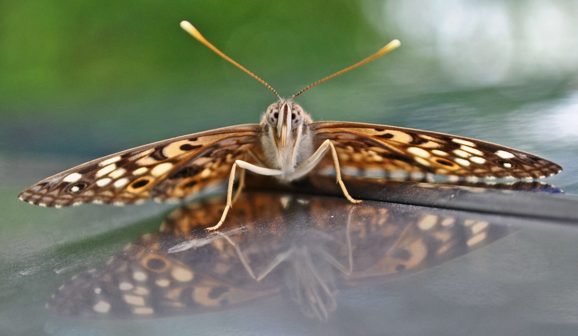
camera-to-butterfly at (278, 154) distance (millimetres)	62
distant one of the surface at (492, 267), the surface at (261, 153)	surface at (261, 153)
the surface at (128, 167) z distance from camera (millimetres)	56
